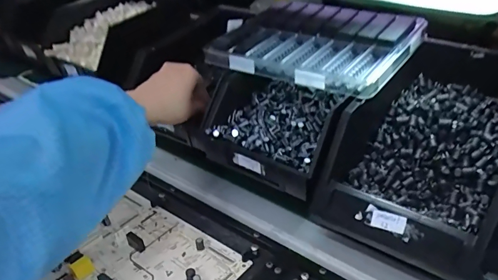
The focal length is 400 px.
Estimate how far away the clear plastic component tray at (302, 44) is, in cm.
47.4
